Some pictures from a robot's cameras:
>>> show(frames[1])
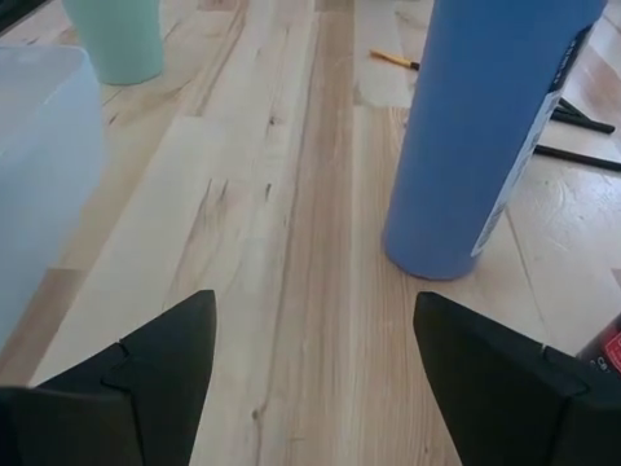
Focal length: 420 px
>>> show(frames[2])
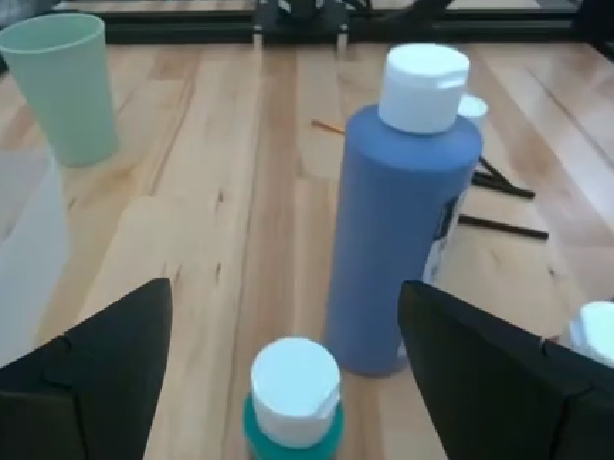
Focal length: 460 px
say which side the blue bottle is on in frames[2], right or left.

right

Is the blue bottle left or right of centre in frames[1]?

right

